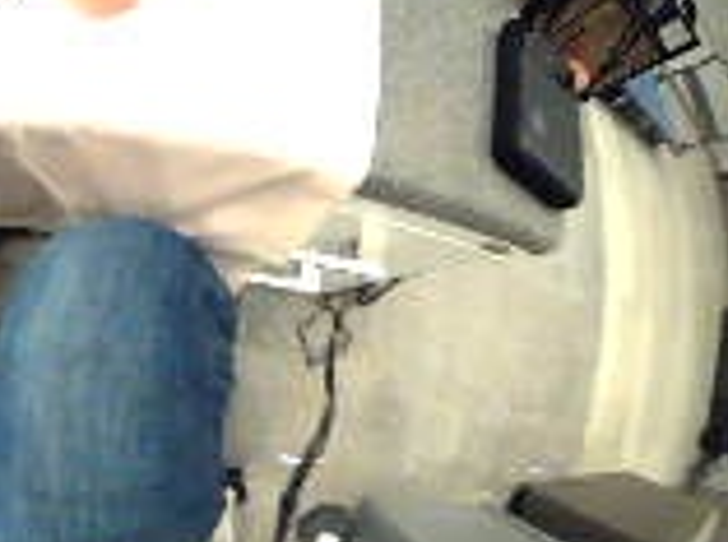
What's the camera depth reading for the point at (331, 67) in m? Around 0.167 meters
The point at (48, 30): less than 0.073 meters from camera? No
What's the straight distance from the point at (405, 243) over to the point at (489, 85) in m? Around 0.132 meters
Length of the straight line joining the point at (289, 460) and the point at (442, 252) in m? Around 0.539 meters
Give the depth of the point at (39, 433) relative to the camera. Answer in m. Around 0.099 meters
